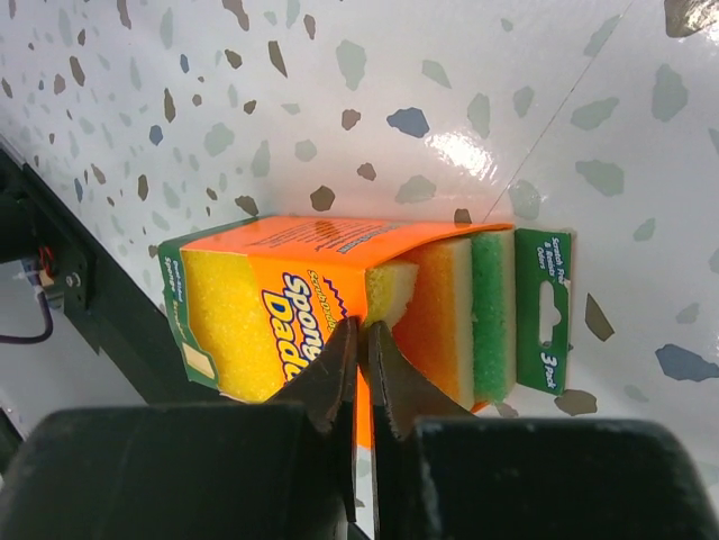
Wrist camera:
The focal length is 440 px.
Q1. What's the range from the camera to the pack at x=258, y=298?
A1. Estimated at 167mm.

Q2. Which is the closer of the two, the surface at x=639, y=294 or the surface at x=216, y=357?
A2. I'd say the surface at x=639, y=294.

Q3. Is the surface at x=287, y=260 or the surface at x=61, y=384 the nearer one?
A3. The surface at x=287, y=260 is nearer the lens.

Q4. From where the camera is, is the surface at x=41, y=151 the more distant one compared to the surface at x=375, y=356? (yes/no)
A4. Yes.

Q5. How far is the surface at x=279, y=23 from me, looking through this camera?
A5. 202mm or so.

Q6. The surface at x=279, y=23 from the surface at x=639, y=294, distance?
A6. My estimate is 190mm.

Q7. Estimate, in the real 3D scene, the distance from the surface at x=61, y=384 to the pack at x=258, y=298.
A7. ~518mm

